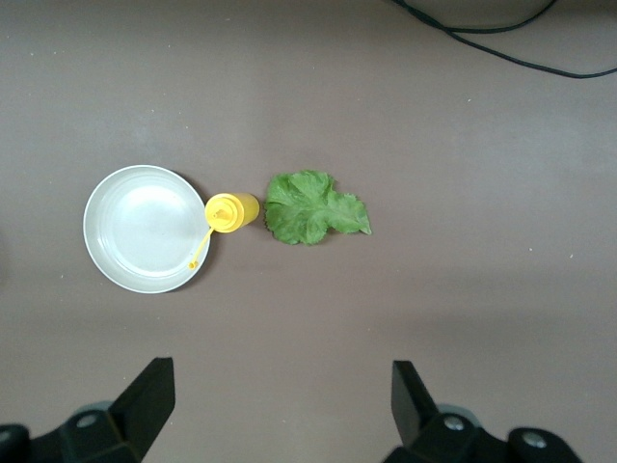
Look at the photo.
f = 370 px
<question>Give the depth of the point at (x=83, y=258) relative to the camera.</question>
<answer>roughly 60.5 centimeters</answer>
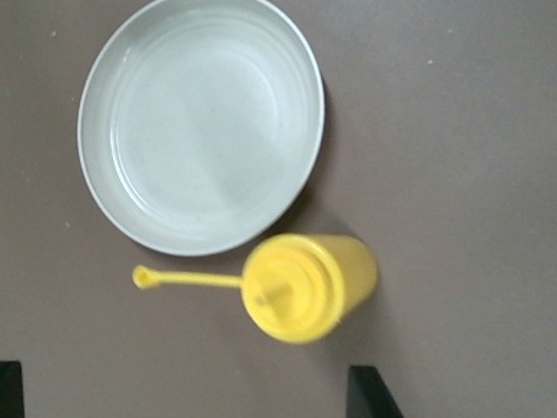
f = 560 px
<question>Give the depth of the point at (x=282, y=408) relative to the camera.</question>
<answer>roughly 38.9 centimeters</answer>
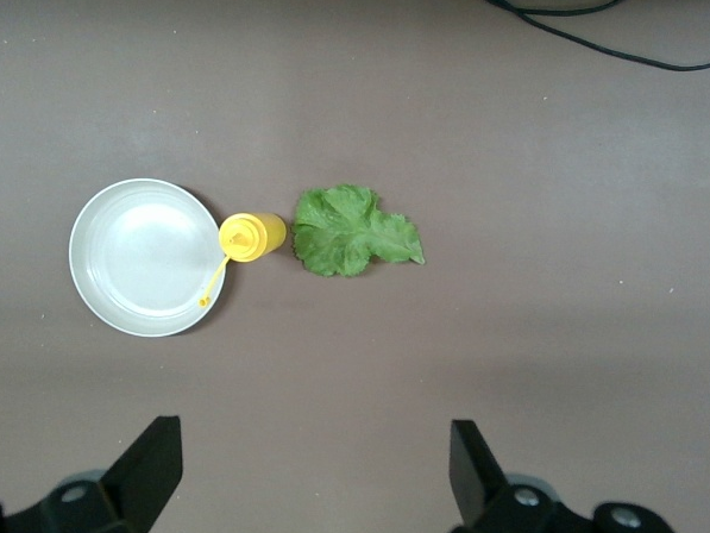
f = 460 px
<question>Give the depth of the point at (x=560, y=417) relative to the camera.</question>
<answer>roughly 59.9 centimeters</answer>
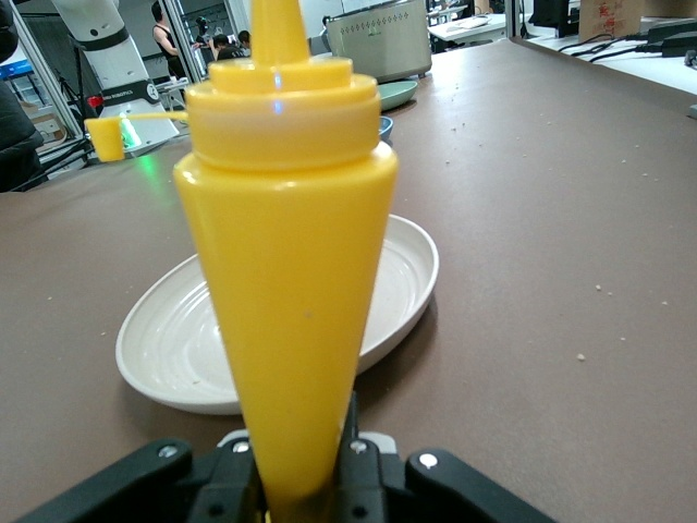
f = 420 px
<question>Give the depth of the point at (x=326, y=178) relative to the camera.</question>
<answer>roughly 6.6 centimeters</answer>
